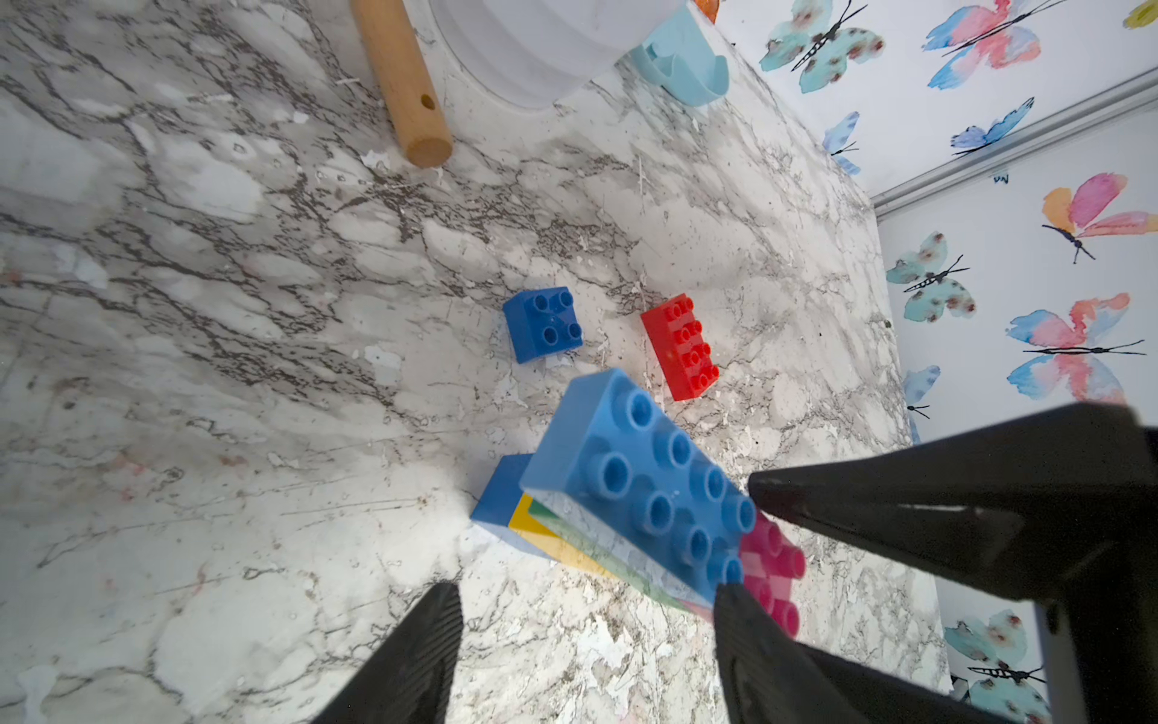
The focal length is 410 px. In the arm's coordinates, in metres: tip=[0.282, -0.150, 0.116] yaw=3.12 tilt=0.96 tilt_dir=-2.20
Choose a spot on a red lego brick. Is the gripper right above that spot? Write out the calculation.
Red lego brick: at (673, 327)
Where the gripper would land: (430, 551)
Offset right in the picture: about 0.142 m
Offset up in the picture: about 0.121 m
Picture right, in the arm's axes = (cos(yaw), sin(yaw)) = (cos(3.12), sin(3.12)) = (-1.000, 0.022)
Picture up, in the arm's axes = (-sin(yaw), cos(yaw)) = (-0.022, -1.000)
Move = offset right * picture right + offset up * picture up = 0.142 * (-1.000, 0.022) + 0.121 * (-0.022, -1.000) = (-0.145, -0.118) m
New position = tip + move = (0.282, -0.150) + (-0.145, -0.118) = (0.137, -0.268) m
Distance to move = sqrt((-0.145)^2 + (-0.118)^2) = 0.187 m
Lined up (within 0.02 m)? 0.187 >= 0.02, so no
